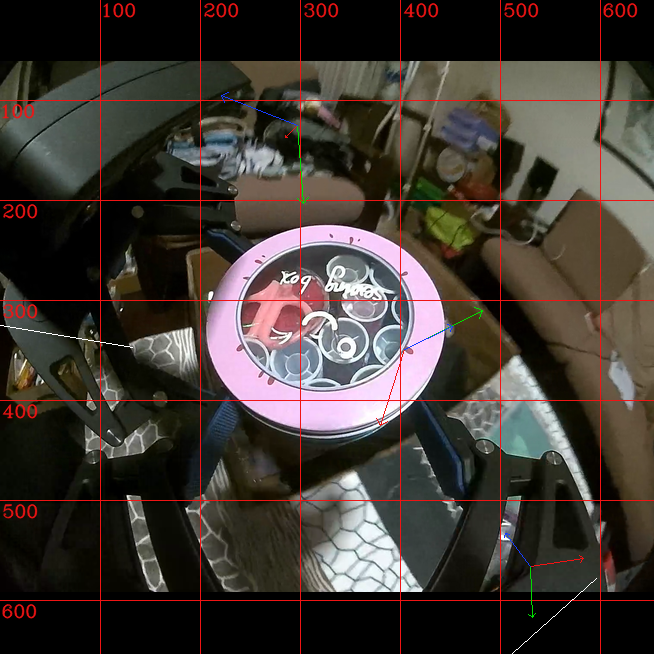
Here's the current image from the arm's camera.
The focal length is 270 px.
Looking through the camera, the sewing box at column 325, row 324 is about 115 mm away.
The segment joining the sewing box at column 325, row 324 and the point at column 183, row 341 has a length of 330 mm.
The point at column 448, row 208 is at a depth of 1256 mm.
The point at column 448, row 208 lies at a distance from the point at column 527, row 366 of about 912 mm.
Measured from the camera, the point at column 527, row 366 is 838 mm away.
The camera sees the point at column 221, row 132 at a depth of 593 mm.
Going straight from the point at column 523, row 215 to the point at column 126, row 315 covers 1674 mm.
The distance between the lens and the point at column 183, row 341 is 364 mm.
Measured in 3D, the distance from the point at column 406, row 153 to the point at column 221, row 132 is 1108 mm.
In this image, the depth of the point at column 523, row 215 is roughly 842 mm.
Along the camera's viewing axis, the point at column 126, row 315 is 820 mm out.
